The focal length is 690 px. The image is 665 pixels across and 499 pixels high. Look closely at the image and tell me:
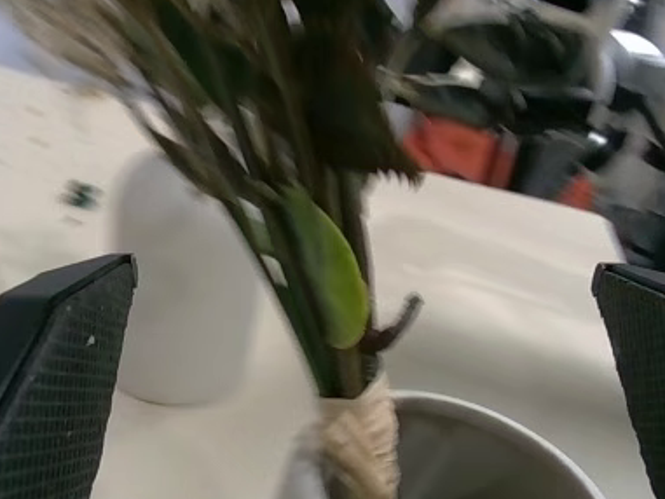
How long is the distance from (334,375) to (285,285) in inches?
0.72

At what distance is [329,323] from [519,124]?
304mm

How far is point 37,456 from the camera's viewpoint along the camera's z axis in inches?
2.65

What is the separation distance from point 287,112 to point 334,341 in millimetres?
40

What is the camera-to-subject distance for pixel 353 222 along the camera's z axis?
0.13 meters

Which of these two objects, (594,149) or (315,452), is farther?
(594,149)

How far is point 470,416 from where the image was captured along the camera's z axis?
16.6 centimetres

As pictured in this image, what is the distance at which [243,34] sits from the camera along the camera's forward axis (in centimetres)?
10.1

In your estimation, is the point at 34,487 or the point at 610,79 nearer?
the point at 34,487

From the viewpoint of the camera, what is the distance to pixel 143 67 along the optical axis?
0.11 metres

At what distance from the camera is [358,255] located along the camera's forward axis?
123 mm

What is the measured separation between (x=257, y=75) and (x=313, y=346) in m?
0.05

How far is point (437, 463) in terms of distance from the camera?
17.0 cm

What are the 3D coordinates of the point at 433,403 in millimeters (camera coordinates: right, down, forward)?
(25, 38, 169)

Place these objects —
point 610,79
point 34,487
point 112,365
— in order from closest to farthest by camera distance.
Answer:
point 34,487, point 112,365, point 610,79

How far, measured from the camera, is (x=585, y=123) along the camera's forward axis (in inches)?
15.34

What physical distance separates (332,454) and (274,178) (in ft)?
0.17

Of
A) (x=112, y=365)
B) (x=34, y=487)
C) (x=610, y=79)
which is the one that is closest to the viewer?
(x=34, y=487)

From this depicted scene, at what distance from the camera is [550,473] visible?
0.15 metres

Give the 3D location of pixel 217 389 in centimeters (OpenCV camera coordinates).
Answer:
(-5.8, 7.1, 34.6)

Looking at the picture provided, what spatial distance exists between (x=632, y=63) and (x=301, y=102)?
343mm

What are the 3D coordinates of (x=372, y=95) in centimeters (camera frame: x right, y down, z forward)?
(0.6, -2.4, 10.6)
